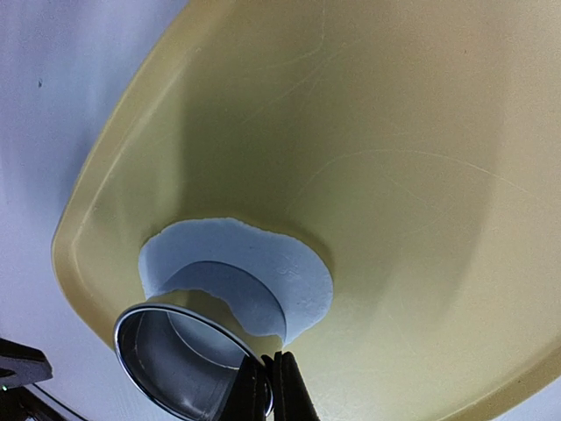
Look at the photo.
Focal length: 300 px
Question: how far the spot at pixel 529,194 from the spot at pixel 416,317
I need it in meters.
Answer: approx 0.066 m

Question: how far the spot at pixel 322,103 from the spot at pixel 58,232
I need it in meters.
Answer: approx 0.143 m

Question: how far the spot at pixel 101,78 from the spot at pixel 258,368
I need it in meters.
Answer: approx 0.127 m

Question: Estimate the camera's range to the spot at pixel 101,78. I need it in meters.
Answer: It's 0.107 m away.

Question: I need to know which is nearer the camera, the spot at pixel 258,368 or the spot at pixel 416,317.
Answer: It's the spot at pixel 258,368.

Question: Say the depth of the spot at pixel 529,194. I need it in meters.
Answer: It's about 0.083 m away.

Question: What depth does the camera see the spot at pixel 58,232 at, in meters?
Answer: About 0.132 m from the camera.

